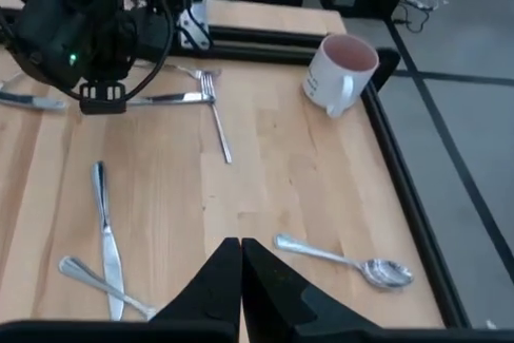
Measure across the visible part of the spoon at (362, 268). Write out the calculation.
Physical size: about 17.2 cm
Opposite edges: (277, 247), (412, 281)
Apparent size = sqrt((412 - 277)^2 + (281 - 247)^2) = 139 px
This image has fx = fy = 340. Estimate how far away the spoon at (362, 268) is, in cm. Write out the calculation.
Depth = focal length * physical size / apparent size = 340 * 17.2 / 139 = 42.1 cm
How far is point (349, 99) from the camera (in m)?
0.550
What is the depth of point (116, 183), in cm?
46.6
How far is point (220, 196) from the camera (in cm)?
47.7
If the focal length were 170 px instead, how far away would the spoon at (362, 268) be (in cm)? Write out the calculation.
Depth = focal length * physical size / apparent size = 170 * 17.2 / 139 = 21.0 cm
